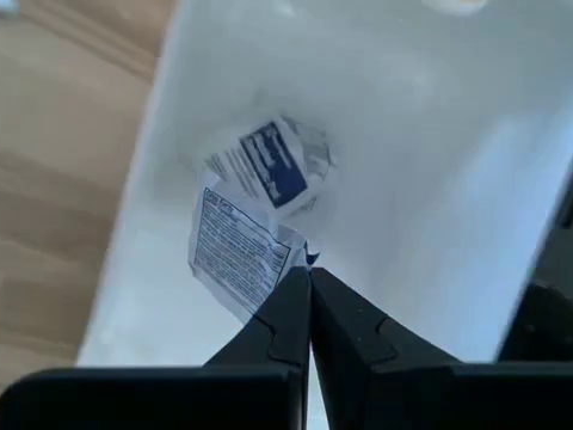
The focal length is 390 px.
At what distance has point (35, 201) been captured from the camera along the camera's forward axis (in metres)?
0.166

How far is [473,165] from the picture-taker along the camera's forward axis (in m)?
0.215

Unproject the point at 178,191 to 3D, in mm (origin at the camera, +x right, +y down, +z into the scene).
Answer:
(-50, -11, 178)

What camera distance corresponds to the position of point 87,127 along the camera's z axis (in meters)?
0.166

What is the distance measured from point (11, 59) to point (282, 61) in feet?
0.375

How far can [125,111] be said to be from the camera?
0.169 metres

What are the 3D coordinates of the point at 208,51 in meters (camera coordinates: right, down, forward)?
(-0.035, -0.073, 0.172)

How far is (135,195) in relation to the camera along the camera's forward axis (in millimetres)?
175

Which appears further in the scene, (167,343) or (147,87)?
(167,343)

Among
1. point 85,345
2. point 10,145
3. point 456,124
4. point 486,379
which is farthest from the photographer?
point 456,124

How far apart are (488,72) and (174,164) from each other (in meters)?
0.173

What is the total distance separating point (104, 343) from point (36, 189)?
0.078 metres

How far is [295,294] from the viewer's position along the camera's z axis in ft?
0.279

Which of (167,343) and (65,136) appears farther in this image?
(167,343)

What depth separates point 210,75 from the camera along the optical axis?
0.569 feet

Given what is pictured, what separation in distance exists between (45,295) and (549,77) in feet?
0.926

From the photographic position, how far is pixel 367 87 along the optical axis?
0.195 metres

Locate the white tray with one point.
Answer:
(460, 155)
